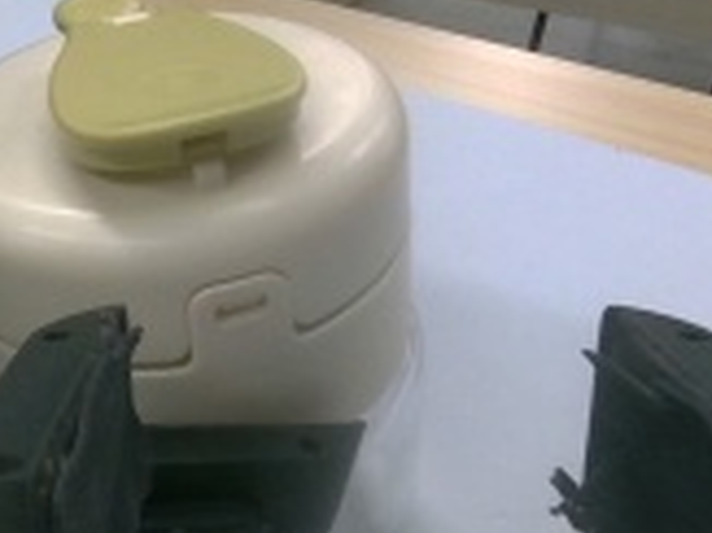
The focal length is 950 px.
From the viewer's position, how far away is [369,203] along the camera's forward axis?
139 millimetres

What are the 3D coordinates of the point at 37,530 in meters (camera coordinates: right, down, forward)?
(-0.023, 0.019, 0.066)

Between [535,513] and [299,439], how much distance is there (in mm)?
109

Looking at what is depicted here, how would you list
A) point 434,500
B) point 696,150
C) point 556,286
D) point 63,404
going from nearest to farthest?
point 63,404 < point 434,500 < point 556,286 < point 696,150

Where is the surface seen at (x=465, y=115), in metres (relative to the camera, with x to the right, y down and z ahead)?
(0.042, -0.058, 0.380)

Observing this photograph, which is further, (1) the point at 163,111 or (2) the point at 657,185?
(2) the point at 657,185

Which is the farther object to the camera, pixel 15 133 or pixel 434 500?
pixel 434 500

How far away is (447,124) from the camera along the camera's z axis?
37.6 centimetres

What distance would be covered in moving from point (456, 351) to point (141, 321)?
0.508ft

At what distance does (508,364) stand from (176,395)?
14.9cm

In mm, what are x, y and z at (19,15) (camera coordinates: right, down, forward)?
(-172, -128, 478)

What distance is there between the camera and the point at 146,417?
135mm

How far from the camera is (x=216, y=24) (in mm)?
146

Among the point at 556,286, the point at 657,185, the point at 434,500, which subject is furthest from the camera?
the point at 657,185

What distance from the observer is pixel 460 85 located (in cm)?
45.4

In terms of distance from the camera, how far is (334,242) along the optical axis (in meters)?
0.134

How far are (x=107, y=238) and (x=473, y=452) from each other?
0.142m

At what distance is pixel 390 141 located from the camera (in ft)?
0.475

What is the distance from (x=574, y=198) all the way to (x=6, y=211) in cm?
23.9

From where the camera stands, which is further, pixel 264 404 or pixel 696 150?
pixel 696 150

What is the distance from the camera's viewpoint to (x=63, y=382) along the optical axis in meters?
0.080

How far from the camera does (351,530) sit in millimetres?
169

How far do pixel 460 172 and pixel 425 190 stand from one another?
0.056ft
